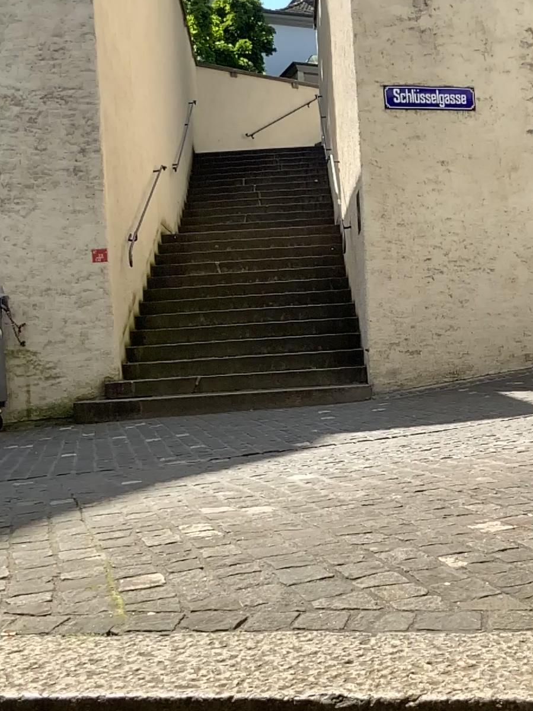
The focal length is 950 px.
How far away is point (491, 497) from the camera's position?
2644mm

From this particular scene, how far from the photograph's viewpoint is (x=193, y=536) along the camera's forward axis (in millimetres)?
2354

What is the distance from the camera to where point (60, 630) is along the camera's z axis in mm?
1671

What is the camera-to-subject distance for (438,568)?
6.18 ft

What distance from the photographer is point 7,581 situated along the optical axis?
2049 millimetres

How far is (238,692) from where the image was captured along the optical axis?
130 cm

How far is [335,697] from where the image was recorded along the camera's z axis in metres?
1.26

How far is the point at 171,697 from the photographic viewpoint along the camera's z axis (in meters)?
1.31

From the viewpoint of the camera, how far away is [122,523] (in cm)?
259
